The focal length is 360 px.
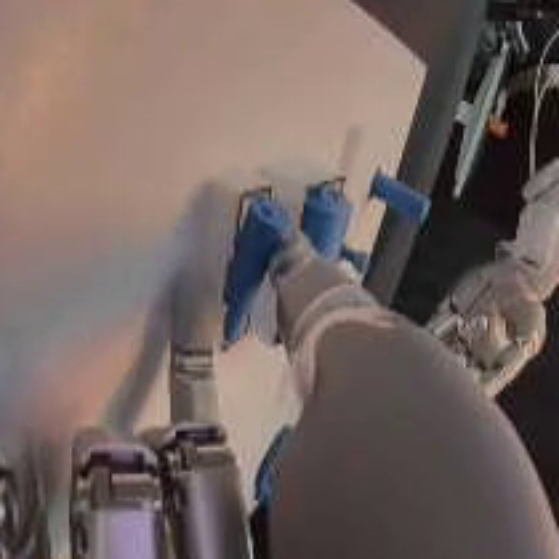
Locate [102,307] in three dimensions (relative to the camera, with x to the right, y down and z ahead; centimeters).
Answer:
(-5.4, 0.5, 10.2)

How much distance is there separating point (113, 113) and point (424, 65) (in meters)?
0.318

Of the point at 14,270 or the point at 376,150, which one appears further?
the point at 376,150

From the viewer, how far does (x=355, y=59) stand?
0.190 metres

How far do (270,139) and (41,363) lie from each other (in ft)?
0.362

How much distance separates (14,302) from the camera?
7.5 cm

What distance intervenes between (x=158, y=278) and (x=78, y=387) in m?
0.040

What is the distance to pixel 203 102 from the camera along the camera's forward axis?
0.367 ft

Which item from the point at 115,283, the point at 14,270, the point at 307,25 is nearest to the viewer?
the point at 14,270

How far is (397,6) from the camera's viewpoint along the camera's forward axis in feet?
0.709

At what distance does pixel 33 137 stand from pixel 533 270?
0.430 m

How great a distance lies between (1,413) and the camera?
0.076 meters

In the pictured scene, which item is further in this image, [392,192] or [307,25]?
[392,192]

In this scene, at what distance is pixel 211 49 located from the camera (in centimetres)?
10.7

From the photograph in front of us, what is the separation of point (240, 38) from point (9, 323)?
0.099 metres

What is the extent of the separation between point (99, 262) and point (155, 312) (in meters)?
0.033

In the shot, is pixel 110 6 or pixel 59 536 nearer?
pixel 110 6

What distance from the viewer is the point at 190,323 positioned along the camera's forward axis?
0.476ft

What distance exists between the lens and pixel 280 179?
0.548ft

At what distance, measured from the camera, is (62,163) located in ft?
0.253

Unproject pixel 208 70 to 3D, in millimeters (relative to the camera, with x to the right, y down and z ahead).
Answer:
(-21, -54, 109)

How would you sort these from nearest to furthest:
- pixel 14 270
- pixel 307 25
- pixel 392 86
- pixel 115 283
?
1. pixel 14 270
2. pixel 115 283
3. pixel 307 25
4. pixel 392 86

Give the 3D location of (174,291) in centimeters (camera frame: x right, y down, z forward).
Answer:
(-3.9, 0.3, 13.1)
